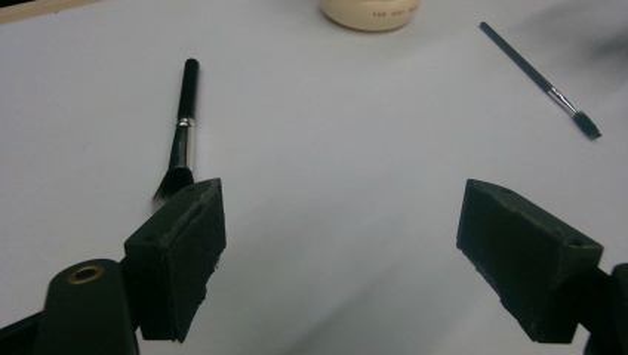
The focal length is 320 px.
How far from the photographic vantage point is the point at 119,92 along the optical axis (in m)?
0.246

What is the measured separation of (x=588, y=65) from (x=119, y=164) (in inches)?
15.76

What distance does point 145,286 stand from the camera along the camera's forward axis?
65mm

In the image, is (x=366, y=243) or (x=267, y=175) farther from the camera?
(x=267, y=175)

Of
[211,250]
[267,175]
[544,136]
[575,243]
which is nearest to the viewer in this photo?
[575,243]

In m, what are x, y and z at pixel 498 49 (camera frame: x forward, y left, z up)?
(0.306, -0.176, 0.123)

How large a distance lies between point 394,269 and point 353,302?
2.9 centimetres

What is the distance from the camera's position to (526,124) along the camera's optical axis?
0.796 ft

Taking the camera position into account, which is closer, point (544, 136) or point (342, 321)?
point (342, 321)

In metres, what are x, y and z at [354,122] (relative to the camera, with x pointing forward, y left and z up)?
(0.237, -0.030, 0.041)

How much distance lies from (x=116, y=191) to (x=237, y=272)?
93 millimetres

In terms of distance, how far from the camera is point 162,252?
0.064 meters

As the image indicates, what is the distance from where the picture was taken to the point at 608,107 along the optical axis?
0.852ft

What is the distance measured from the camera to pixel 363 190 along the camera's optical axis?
0.200 m

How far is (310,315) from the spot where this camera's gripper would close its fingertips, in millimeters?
71

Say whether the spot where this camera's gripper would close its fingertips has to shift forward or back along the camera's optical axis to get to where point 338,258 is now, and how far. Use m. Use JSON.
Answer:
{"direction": "forward", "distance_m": 0.058}

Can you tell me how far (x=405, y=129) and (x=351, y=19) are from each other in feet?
0.447

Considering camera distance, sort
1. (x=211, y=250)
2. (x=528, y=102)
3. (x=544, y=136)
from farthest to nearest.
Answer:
1. (x=528, y=102)
2. (x=544, y=136)
3. (x=211, y=250)

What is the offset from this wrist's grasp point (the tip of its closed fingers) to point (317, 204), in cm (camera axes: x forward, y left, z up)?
(7.8, 0.8, -0.9)

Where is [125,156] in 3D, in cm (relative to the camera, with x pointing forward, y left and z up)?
(20.8, 12.3, 1.4)

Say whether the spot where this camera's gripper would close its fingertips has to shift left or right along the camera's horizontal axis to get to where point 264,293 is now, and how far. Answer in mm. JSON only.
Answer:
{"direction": "left", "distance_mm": 34}

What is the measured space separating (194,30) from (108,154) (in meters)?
0.161

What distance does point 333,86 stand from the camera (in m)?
0.262

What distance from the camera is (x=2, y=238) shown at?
0.168 m

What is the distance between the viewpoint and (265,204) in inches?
7.48

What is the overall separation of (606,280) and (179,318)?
8.7 cm

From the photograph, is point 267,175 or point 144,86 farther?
point 144,86
